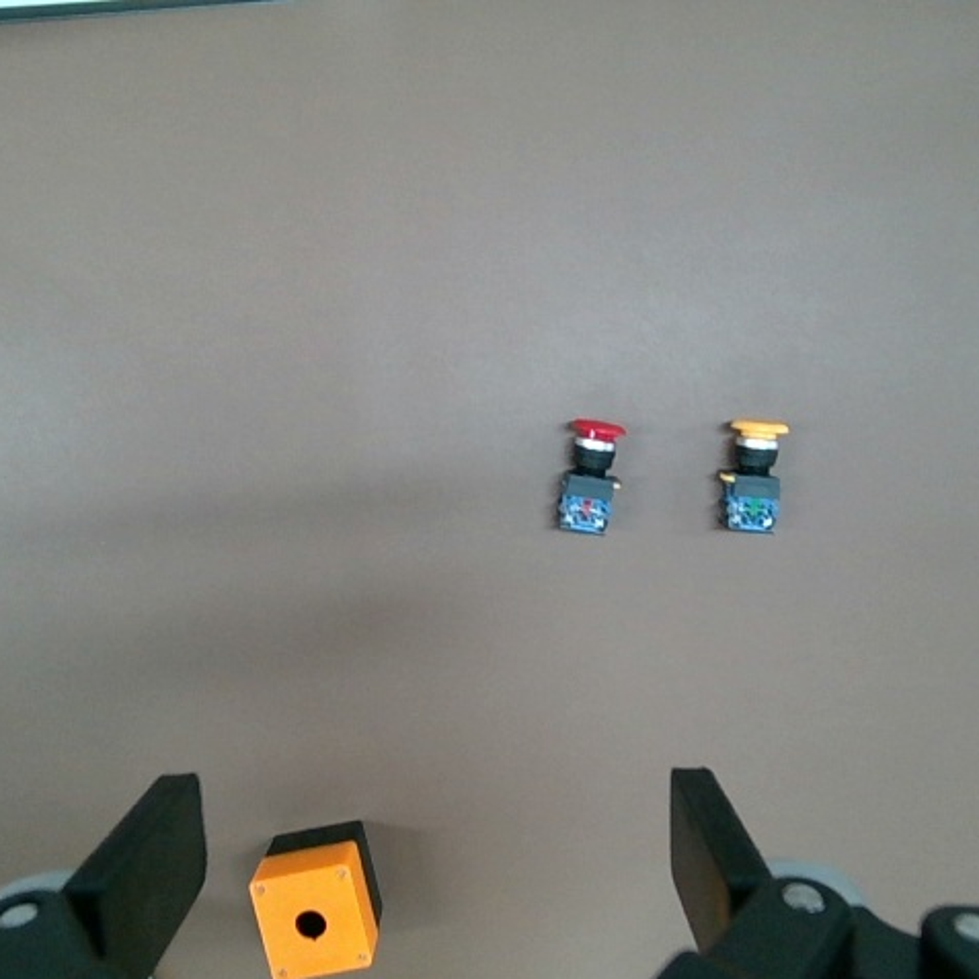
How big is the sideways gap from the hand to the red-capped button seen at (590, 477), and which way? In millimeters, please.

The side offset from the fingertips to the red-capped button seen at (590, 477) works out to 85 millimeters right.

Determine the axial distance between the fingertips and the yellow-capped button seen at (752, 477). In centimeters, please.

The axial distance from the jaws to the yellow-capped button seen at (752, 477) is 39.2 centimeters.

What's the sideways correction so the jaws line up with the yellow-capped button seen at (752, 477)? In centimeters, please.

The off-center distance of the yellow-capped button seen at (752, 477) from the gripper centerline is 19.8 centimeters right.

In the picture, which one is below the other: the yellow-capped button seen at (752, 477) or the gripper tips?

In the picture, the gripper tips are below the yellow-capped button seen at (752, 477).

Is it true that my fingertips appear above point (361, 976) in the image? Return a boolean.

True.

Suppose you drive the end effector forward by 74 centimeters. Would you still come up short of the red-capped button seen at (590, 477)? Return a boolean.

false

